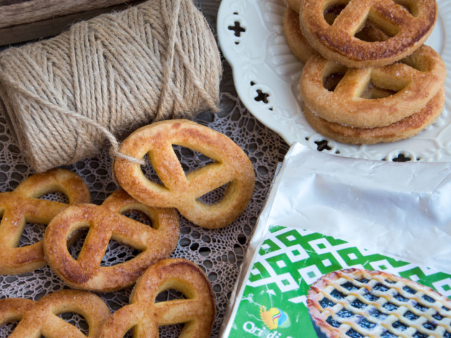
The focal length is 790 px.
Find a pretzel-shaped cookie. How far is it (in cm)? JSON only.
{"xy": [356, 81], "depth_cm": 37.6}
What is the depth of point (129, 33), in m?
0.380
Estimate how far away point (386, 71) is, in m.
0.378
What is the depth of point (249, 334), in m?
0.330
